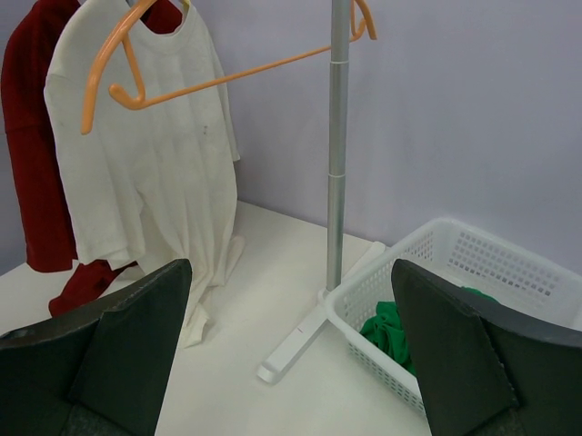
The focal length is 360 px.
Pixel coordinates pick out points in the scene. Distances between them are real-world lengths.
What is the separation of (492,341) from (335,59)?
384 mm

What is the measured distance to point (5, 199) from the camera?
67.9cm

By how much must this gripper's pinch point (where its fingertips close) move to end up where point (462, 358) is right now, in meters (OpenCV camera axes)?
(0.044, 0.015, -0.060)

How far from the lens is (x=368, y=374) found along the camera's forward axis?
0.512 metres

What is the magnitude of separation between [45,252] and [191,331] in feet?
0.760

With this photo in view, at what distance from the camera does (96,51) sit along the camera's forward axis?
1.327 ft

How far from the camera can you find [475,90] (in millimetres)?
542

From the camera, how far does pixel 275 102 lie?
72.0cm

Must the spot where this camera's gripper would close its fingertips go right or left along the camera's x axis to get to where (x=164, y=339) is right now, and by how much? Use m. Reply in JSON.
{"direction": "left", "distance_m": 0.042}

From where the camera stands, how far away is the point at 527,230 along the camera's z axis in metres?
0.610

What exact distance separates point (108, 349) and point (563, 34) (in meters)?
0.616

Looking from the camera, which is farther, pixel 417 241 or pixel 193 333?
pixel 417 241

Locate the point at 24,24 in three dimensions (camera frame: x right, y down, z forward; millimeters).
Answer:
(-296, -216, 386)

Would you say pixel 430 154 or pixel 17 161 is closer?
pixel 17 161

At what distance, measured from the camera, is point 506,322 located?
0.265 feet

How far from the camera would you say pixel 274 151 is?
0.786 m

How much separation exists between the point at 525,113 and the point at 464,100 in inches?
3.46

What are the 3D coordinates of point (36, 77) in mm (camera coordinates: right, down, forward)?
(-285, -160, 389)

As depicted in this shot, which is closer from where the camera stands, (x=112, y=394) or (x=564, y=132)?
(x=112, y=394)

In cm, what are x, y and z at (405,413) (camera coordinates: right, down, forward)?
(14.6, 25.4, 46.7)

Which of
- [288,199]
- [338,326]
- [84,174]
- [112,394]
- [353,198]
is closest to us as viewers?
[112,394]

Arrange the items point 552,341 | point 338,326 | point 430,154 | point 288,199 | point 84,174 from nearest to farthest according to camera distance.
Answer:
point 552,341 < point 84,174 < point 338,326 < point 430,154 < point 288,199

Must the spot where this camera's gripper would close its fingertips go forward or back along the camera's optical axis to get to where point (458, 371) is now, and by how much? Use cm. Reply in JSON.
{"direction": "back", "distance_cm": 5.7}

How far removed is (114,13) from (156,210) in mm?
260

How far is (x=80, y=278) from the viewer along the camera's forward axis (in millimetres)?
599

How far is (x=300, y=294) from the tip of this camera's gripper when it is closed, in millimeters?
506

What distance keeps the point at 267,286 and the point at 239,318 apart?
0.284 ft
